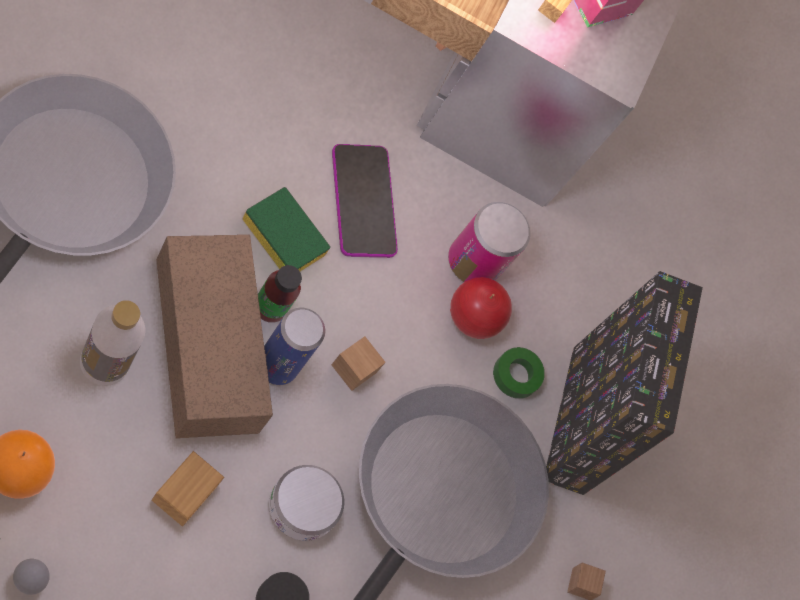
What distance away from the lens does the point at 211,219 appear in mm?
2253

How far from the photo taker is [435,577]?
2.170 m

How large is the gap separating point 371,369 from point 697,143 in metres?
0.622

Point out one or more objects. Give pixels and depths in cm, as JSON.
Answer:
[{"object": "can", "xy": [306, 502], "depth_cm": 211.9}, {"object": "ball", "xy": [31, 576], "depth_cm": 199.1}]

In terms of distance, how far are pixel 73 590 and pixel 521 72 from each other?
2.621ft

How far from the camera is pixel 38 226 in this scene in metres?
2.178

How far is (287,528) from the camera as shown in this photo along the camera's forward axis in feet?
6.926

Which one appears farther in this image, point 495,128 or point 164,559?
point 495,128

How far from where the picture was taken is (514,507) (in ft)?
7.312

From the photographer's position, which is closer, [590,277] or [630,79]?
[630,79]

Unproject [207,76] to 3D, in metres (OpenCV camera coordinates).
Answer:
(-0.246, -0.286, 2.324)

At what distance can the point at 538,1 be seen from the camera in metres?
2.160

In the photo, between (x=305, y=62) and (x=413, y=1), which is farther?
(x=305, y=62)

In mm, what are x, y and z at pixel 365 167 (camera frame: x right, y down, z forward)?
(-44, -170, 2334)

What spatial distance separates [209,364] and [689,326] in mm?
555

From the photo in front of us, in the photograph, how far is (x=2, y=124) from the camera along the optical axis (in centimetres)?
219.4

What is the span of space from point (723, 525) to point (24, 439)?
88.8 centimetres

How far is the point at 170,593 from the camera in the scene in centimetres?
207.0
